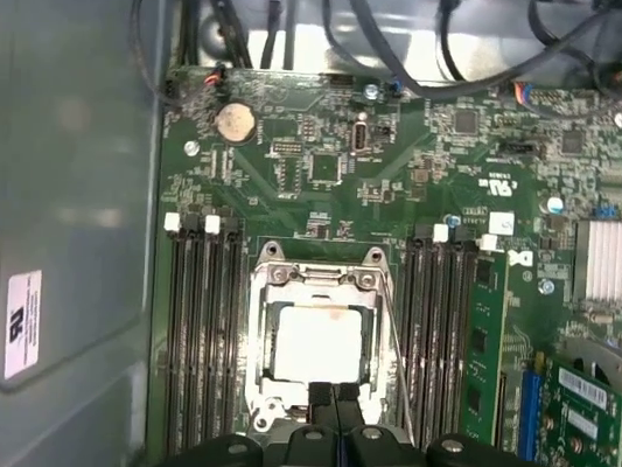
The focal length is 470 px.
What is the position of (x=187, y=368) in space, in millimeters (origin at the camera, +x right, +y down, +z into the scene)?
(-66, 72, 246)

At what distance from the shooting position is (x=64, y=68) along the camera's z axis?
149 mm

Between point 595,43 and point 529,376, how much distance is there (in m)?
0.178

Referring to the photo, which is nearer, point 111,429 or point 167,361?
point 111,429

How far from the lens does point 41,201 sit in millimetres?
144

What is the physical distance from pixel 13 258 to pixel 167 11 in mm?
170

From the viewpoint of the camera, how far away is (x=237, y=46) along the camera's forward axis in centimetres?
25.5

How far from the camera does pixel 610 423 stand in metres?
0.185

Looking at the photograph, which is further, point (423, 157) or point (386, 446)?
point (423, 157)

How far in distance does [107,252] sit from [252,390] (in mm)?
107

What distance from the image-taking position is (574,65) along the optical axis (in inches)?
10.15

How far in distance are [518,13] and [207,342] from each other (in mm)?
252

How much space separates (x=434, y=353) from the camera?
0.248m

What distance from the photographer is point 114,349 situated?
211 millimetres

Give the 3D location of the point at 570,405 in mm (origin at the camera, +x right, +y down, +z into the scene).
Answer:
(119, 79, 212)

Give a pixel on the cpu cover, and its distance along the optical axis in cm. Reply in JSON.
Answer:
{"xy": [286, 276], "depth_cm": 24.3}

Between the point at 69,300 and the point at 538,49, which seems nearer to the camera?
the point at 69,300

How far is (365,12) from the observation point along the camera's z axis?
0.186 metres
